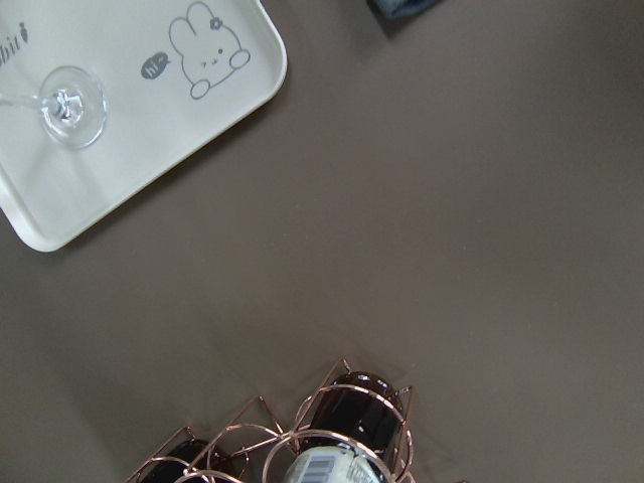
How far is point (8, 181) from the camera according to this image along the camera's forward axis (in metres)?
0.443

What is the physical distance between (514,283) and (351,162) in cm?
15.3

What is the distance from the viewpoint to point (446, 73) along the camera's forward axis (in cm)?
33.5

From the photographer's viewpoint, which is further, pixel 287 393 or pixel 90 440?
pixel 90 440

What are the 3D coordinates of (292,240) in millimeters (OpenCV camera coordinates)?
(-26, 1, 386)

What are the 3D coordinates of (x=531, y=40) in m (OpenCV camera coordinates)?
(0.143, -0.137, 0.319)

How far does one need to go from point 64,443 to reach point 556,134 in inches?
21.51

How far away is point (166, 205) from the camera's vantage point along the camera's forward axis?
409 mm

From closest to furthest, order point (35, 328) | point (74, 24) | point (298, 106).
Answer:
point (298, 106), point (74, 24), point (35, 328)

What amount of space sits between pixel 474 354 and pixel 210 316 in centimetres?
22.7

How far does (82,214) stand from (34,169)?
63 millimetres

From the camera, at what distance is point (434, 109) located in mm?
341

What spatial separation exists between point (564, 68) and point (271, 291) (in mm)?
276

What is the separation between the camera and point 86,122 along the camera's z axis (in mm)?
412

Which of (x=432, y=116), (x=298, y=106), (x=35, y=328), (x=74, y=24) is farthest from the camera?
(x=35, y=328)

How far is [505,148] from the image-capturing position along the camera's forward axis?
0.334 metres

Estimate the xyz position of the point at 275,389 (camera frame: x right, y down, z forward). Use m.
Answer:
(-0.043, 0.134, 0.414)

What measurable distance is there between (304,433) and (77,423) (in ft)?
1.041

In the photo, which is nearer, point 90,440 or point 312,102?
point 312,102

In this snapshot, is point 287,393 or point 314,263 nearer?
point 314,263

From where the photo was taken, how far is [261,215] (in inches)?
15.31

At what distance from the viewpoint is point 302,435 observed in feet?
0.942

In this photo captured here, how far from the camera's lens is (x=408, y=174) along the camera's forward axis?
354 millimetres
